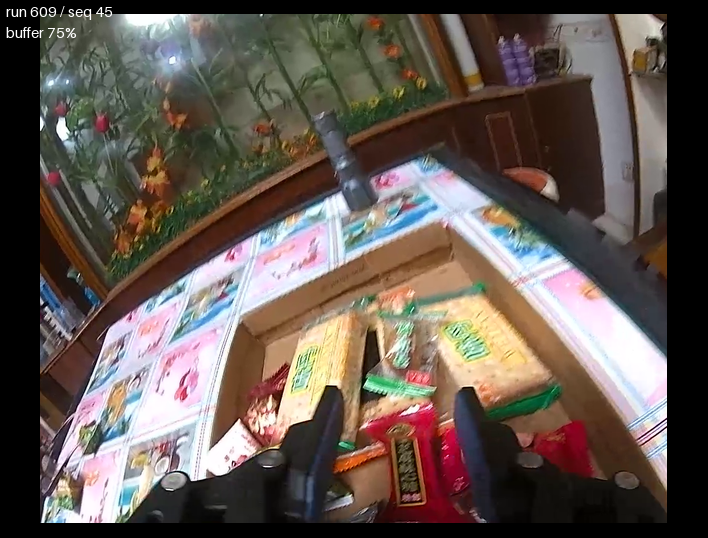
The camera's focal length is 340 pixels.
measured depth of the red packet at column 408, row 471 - 11.8 centimetres
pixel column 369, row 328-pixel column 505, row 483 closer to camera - pixel column 505, row 483
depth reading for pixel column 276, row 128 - 124.3 centimetres
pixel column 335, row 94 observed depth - 123.2 centimetres
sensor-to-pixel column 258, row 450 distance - 16.8 centimetres
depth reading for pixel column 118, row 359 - 50.4 centimetres
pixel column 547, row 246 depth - 25.2 centimetres
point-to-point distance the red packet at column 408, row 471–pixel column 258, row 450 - 9.6 centimetres
